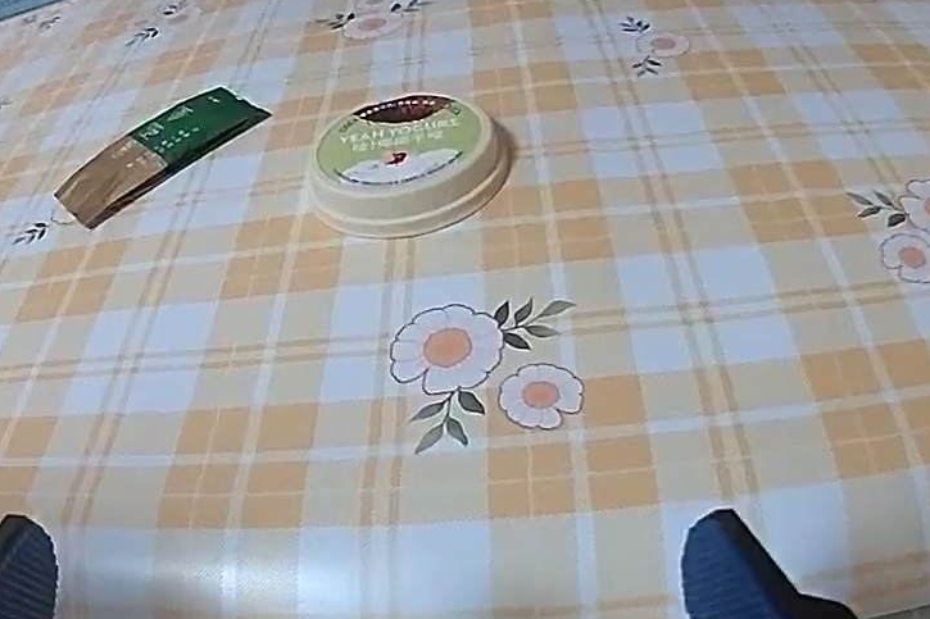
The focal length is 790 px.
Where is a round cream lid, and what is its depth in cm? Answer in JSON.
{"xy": [417, 163], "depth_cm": 31.6}
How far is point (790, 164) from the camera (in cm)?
29.5
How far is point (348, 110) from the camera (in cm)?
39.4
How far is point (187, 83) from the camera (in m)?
0.462
